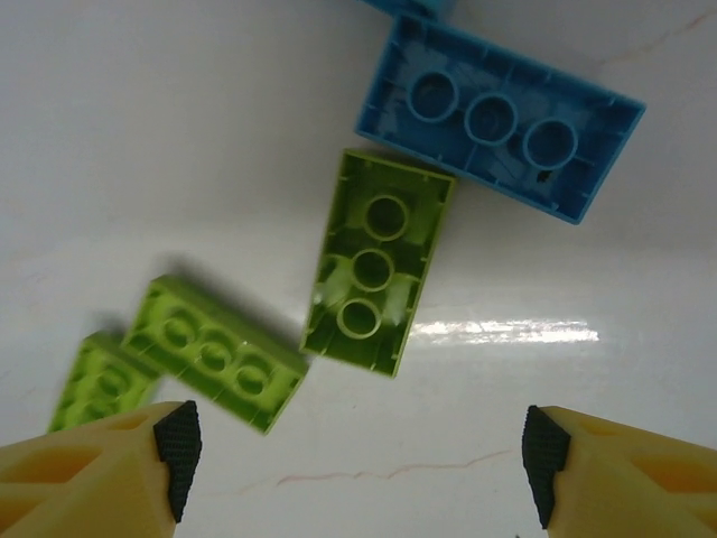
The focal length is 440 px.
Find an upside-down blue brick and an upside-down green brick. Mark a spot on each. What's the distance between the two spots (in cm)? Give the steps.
Upside-down blue brick: at (501, 118), depth ≈ 11.3 cm
Upside-down green brick: at (379, 263), depth ≈ 13.2 cm
Difference in the image plane ≈ 4.8 cm
Depth difference = 13.2 - 11.3 = 1.9 cm
Total distance = sqrt(difference in the image plane^2 + depth difference^2) = sqrt(4.8^2 + 1.9^2) = 5.2 cm
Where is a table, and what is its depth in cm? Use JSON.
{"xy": [361, 460], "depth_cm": 17.6}
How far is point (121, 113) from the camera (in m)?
0.151
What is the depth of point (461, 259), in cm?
14.5
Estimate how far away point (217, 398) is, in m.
0.165
